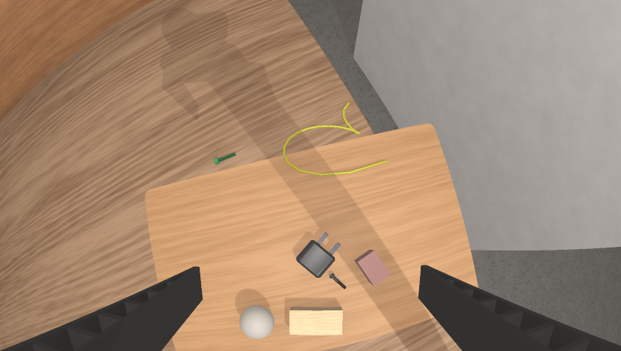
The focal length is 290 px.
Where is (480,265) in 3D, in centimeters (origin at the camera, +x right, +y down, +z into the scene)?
(71.1, 37.7, 102.3)

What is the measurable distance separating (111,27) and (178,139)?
400 millimetres

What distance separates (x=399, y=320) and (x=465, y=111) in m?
0.581

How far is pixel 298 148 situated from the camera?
0.430m

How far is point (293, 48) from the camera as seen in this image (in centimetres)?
47.2

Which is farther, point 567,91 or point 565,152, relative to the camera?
point 565,152

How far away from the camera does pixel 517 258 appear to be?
1019 millimetres

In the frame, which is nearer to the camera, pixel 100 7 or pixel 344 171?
pixel 344 171

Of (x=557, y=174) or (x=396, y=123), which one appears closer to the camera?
(x=557, y=174)

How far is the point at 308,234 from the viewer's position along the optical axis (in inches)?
15.81

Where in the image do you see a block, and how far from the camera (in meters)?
(372, 267), 0.355 meters

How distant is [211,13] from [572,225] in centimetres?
89.7

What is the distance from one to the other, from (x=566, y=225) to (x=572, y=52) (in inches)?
14.97

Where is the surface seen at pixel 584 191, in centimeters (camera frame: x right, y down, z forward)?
(54.4, 3.2, 39.1)

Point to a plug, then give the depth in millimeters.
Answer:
[317, 256], 373 millimeters

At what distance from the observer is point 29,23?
351 mm

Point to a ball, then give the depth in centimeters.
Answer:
[256, 321], 33.3 centimeters

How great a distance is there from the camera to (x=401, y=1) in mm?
701

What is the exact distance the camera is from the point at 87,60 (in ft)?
1.625

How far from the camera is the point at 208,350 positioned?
0.364m

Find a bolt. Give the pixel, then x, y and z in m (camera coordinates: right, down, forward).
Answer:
(337, 281), at (0.037, 0.146, 0.380)
